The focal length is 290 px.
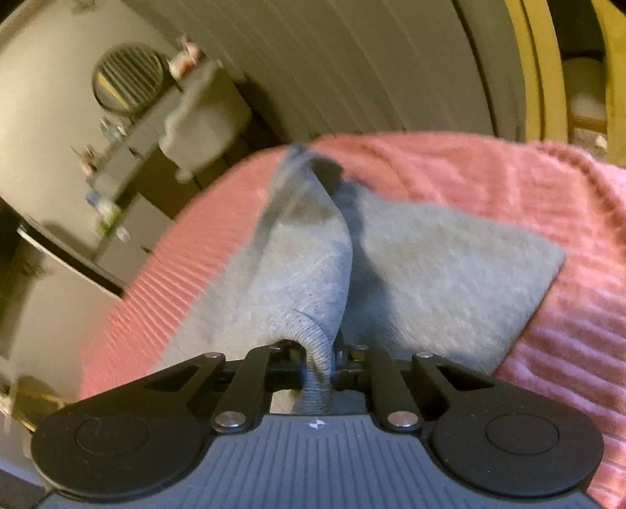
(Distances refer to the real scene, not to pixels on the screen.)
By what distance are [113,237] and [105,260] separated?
12.2cm

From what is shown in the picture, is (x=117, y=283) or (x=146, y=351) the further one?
(x=117, y=283)

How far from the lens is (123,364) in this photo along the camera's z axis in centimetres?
36.9

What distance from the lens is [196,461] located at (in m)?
0.042

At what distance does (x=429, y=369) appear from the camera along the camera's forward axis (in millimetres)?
76

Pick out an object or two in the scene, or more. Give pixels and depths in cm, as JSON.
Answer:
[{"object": "blanket", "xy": [547, 188], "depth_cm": 17.3}]

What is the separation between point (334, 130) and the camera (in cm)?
126.9

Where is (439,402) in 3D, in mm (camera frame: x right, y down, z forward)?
(31, 35, 64)

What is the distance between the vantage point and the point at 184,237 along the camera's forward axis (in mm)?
458

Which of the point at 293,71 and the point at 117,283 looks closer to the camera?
the point at 293,71

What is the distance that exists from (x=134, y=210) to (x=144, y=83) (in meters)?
0.767

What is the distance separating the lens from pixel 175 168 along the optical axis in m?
1.227

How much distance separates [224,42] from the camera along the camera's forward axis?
38.80 inches

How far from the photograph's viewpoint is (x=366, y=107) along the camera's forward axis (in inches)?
39.91

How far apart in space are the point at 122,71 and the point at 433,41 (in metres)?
1.548

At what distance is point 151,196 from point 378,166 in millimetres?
1262

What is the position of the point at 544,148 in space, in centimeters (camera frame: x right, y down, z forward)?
(21.2, -11.1, 19.8)

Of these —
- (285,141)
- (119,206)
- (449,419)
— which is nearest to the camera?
(449,419)
